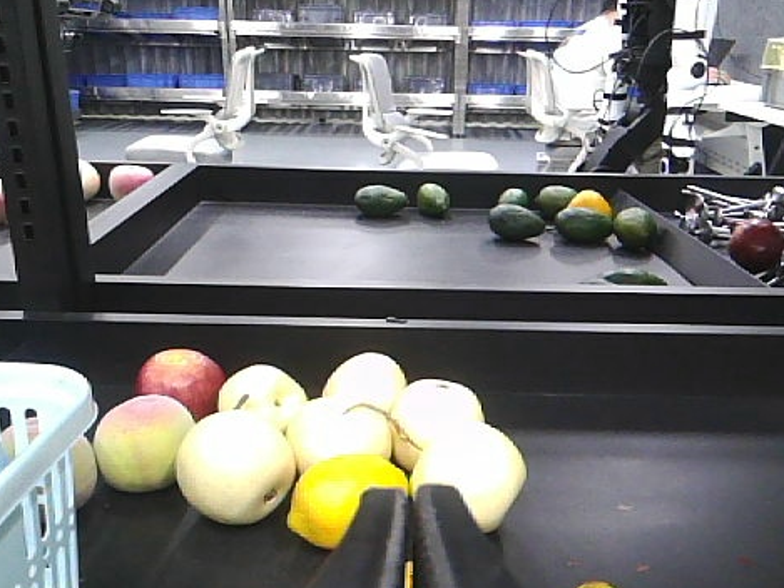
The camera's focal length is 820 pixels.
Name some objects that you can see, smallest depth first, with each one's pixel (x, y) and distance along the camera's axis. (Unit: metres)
yellow lemon: [326, 496]; 0.563 m
red apple: [189, 376]; 0.716 m
green avocado: [632, 276]; 1.041 m
green avocado: [587, 226]; 1.337 m
green avocado: [507, 221]; 1.343 m
orange fruit: [585, 199]; 1.390 m
green avocado: [371, 201]; 1.464 m

